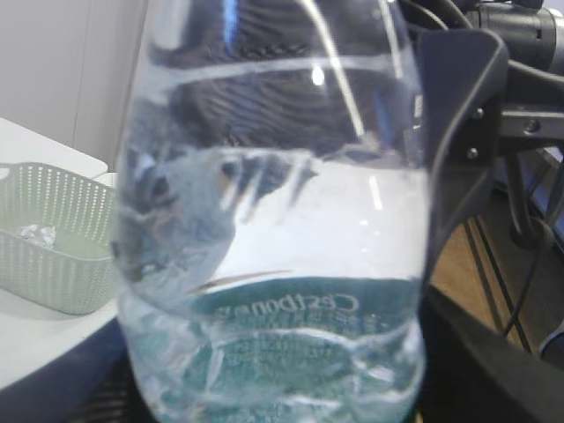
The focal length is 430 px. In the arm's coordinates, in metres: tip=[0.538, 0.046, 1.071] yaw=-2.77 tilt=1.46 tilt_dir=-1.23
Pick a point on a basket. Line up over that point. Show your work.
Basket: pixel (67, 278)
Going straight down, the gripper lands: below the picture
Offset right in the picture ≈ -0.150 m
Offset up in the picture ≈ 0.270 m
Picture right, in the arm's axes = (cos(yaw), sin(yaw)) = (cos(-2.77), sin(-2.77)) = (-0.932, -0.363)
Picture up, in the arm's axes = (-sin(yaw), cos(yaw)) = (0.363, -0.932)
Move = offset right · picture right + offset up · picture up = -0.150 · (-0.932, -0.363) + 0.270 · (0.363, -0.932) = (0.238, -0.197) m
Target = tip + move = (0.538, 0.046) + (0.238, -0.197) = (0.776, -0.151) m
Length of the move = √(0.238² + (-0.197)²) = 0.309 m
Lined up before the move (within 0.02 m)? 0.309 ≥ 0.02, so no
